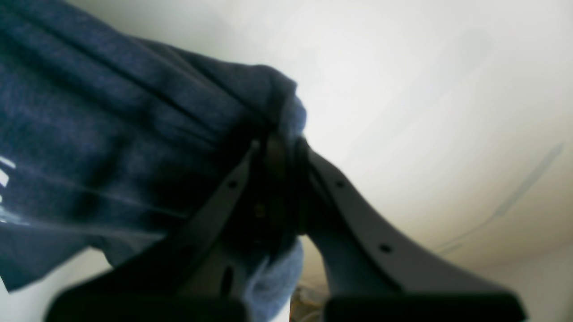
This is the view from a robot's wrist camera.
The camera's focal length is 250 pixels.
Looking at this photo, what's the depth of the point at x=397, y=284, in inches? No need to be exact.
2
